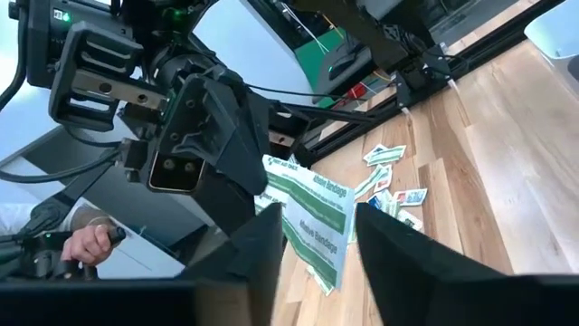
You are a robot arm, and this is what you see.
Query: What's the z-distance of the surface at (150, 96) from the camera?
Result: It's about 185 millimeters away.
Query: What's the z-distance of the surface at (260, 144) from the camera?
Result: It's about 181 millimeters away.
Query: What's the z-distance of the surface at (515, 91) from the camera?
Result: It's about 464 millimeters away.
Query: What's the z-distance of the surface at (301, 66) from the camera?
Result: It's about 3646 millimeters away.
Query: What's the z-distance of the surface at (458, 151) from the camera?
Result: It's about 464 millimeters away.
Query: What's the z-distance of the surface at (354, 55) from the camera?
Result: It's about 1046 millimeters away.
